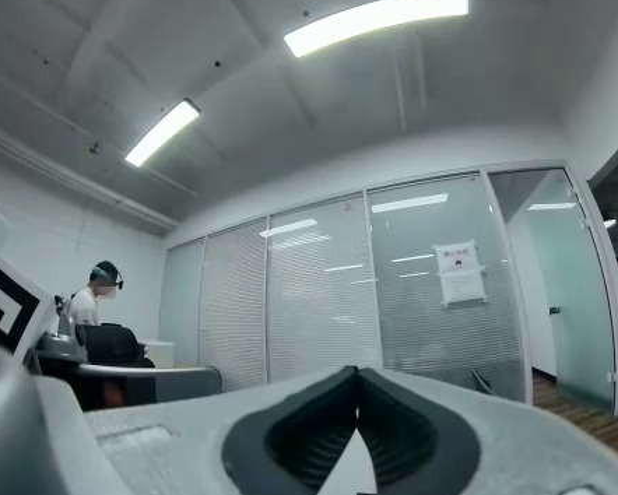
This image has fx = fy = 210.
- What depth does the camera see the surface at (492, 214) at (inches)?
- 53.4 inches
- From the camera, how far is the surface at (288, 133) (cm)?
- 285.8 centimeters
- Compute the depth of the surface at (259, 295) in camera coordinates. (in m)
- 2.221 meters
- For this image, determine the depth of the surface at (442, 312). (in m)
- 1.346 meters
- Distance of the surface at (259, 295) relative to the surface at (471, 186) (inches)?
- 91.7 inches
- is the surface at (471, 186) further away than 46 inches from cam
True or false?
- true
